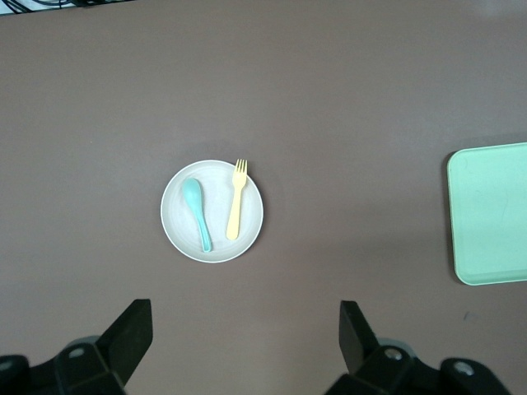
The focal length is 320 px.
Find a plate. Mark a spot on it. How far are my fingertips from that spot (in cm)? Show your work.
Where the fingertips would meet: pixel (246, 321), depth ≈ 16.4 cm
Plate: pixel (213, 211), depth ≈ 63.2 cm
Forward = object depth - fingertip depth = 63.2 - 16.4 = 46.8 cm
Right of the fingertips ≈ -9.3 cm
Down from the fingertips ≈ -4.2 cm
Straight-line distance = √(forward² + right² + down²) = √(46.8² + (-9.3)² + (-4.2)²) = 47.9 cm
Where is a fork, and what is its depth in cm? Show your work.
Location: (236, 199)
Edges: (231, 240), (243, 160)
Apparent span = √((243 - 231)² + (240 - 160)²) = 81 px
True span ≈ 15.7 cm
Depth = focal length × true span / apparent span = 320 × 15.7 / 81 = 62.0 cm
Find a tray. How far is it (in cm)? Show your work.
Location: (491, 214)
Edges: (487, 146), (487, 284)
Apparent span = 284 - 146 = 138 px
True span ≈ 26.7 cm
Depth = focal length × true span / apparent span = 320 × 26.7 / 138 = 61.9 cm
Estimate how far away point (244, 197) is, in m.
0.624
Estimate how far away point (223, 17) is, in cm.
61.4
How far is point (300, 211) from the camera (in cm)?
62.9
